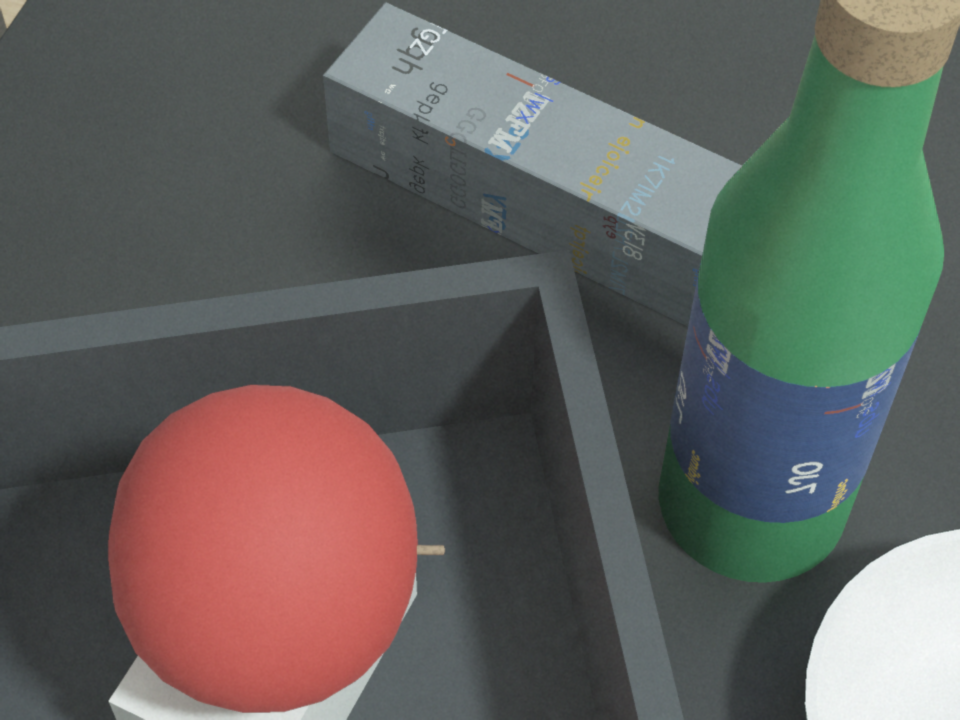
Question: Report the depth value at the box located at (x=526, y=157). A rough figure will do.
Answer: 0.61 meters

Question: I want to know how far the bottle located at (x=810, y=299) is from the camera. A rough figure will do.
Answer: 0.45 meters

Question: How much further from the camera does the point at (x=447, y=72) appear to be than the point at (x=894, y=574)? A rough figure will do.
Answer: 0.08 meters

Question: From the camera's point of view, is the point at (x=670, y=357) more than 0.3 meters away?
Answer: yes

Question: Give me the depth of the point at (x=86, y=348). A rough figure will do.
Answer: 0.53 meters

Question: Estimate the distance that separates the point at (x=894, y=574) and the point at (x=122, y=664). A rough figure will do.
Answer: 0.23 meters

Question: depth from camera for the point at (x=122, y=664)
A rough figure will do.
Answer: 0.55 meters

